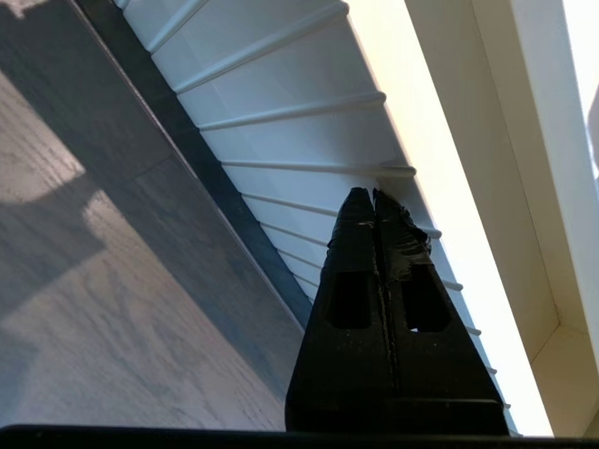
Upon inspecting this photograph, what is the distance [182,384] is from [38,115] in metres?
0.347

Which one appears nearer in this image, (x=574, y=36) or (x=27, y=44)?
(x=574, y=36)

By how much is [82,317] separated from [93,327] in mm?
17

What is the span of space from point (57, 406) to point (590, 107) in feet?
1.781

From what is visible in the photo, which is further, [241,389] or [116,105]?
[241,389]

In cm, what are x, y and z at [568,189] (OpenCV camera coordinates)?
(11.6, -1.5, 16.3)

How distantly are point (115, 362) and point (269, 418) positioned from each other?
0.240 meters

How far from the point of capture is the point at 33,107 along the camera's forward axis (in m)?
0.412

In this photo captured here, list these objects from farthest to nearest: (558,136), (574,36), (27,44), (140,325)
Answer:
(140,325) → (27,44) → (558,136) → (574,36)

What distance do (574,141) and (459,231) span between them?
0.253ft

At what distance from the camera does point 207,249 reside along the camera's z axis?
1.698 feet

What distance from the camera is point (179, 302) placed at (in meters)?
0.507

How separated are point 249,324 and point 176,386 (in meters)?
0.117

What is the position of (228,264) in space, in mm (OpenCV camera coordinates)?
(-92, 52, 533)

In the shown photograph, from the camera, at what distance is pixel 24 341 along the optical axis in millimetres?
432

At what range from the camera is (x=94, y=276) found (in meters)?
0.457

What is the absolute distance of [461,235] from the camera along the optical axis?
0.116 metres

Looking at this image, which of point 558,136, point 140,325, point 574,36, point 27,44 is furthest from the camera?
point 140,325

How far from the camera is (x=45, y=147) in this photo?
1.382 feet

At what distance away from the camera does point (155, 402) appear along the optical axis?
507 millimetres

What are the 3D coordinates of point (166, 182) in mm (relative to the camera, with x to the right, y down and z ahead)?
(-154, -49, 484)

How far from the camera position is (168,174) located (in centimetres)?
48.3

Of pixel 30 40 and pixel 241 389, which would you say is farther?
pixel 241 389
